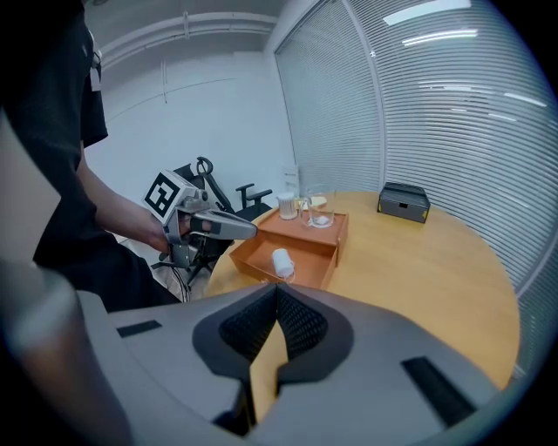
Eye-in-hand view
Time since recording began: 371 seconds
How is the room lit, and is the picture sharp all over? The room is brightly lit, but the picture is somewhat soft and blurry, especially at the lower left edge.
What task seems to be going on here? Someone seems to be using hand-held grippers to handle cups at an open box on a table.
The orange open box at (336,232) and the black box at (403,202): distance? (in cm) 35.4 cm.
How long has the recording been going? 371 seconds
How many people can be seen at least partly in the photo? One person
